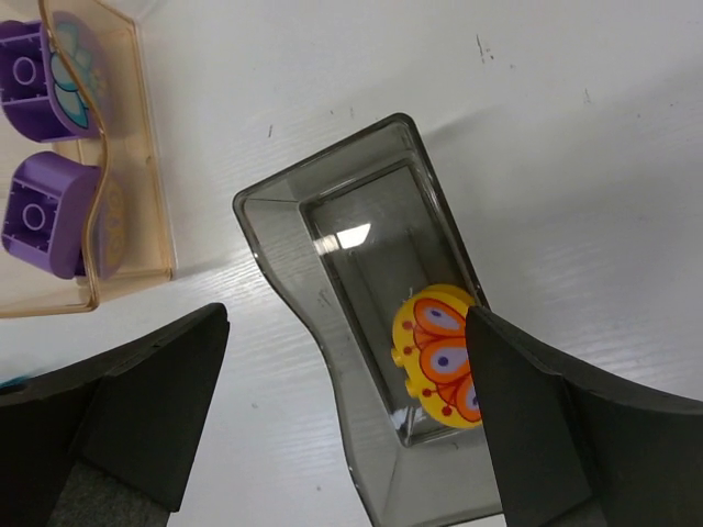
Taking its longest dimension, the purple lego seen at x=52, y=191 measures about 5.9 centimetres.
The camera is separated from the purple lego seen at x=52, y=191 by 21.5 centimetres.
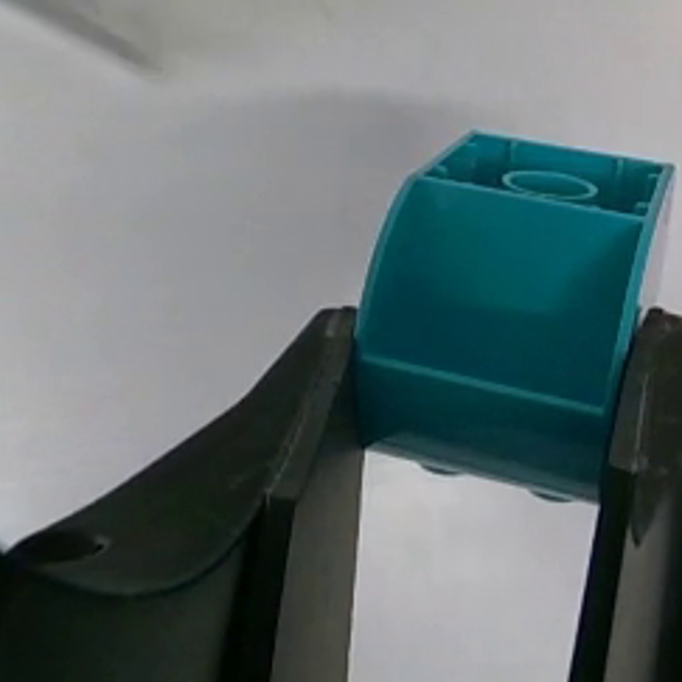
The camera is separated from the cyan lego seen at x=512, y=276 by 13.4 centimetres.
